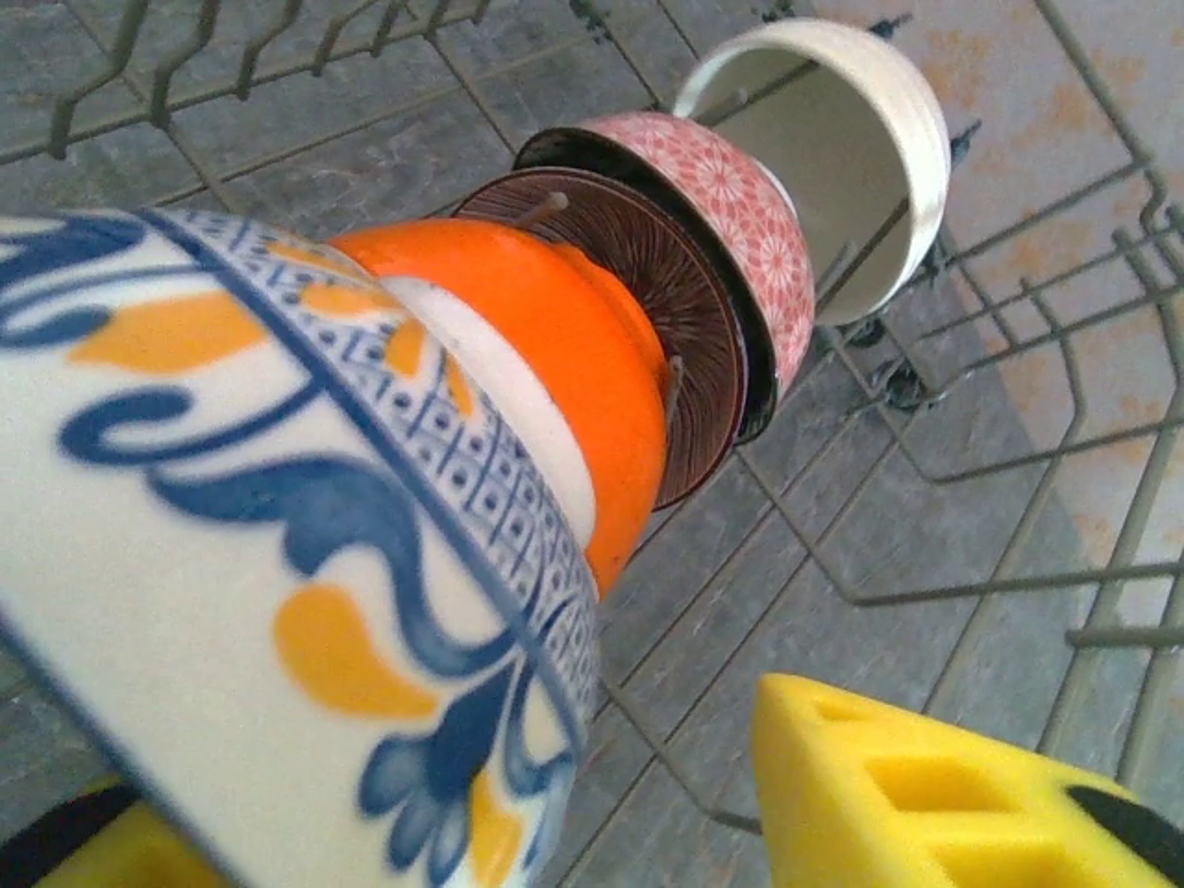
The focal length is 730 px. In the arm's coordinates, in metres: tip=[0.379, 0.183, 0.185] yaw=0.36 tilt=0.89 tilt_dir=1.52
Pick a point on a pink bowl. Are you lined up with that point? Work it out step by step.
Pink bowl: at (731, 204)
Going straight down, the gripper lands at: (374, 697)
Error right in the picture ≈ 0.055 m
Error up in the picture ≈ 0.120 m
Picture right, in the arm's axes = (cos(yaw), sin(yaw)) = (cos(0.36), sin(0.36)) = (0.936, 0.352)
Picture up, in the arm's axes = (-sin(yaw), cos(yaw)) = (-0.352, 0.936)
Move = error right × picture right + error up × picture up = 0.055 × (0.936, 0.352) + 0.120 × (-0.352, 0.936) = (0.009, 0.132) m
New position = tip + move = (0.379, 0.183) + (0.009, 0.132) = (0.388, 0.315) m
Length of the move = √(0.009² + 0.132²) = 0.132 m
Lined up (within 0.02 m)? 0.132 ≥ 0.02, so no
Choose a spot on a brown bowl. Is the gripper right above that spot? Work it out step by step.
Brown bowl: at (713, 333)
Going straight down, the gripper lands at: (374, 697)
Error right in the picture ≈ 0.059 m
Error up in the picture ≈ 0.092 m
Picture right, in the arm's axes = (cos(yaw), sin(yaw)) = (cos(0.36), sin(0.36)) = (0.936, 0.352)
Picture up, in the arm's axes = (-sin(yaw), cos(yaw)) = (-0.352, 0.936)
Move = error right × picture right + error up × picture up = 0.059 × (0.936, 0.352) + 0.092 × (-0.352, 0.936) = (0.023, 0.107) m
New position = tip + move = (0.379, 0.183) + (0.023, 0.107) = (0.402, 0.290) m
Length of the move = √(0.023² + 0.107²) = 0.109 m
Lined up (within 0.02 m)? 0.109 ≥ 0.02, so no
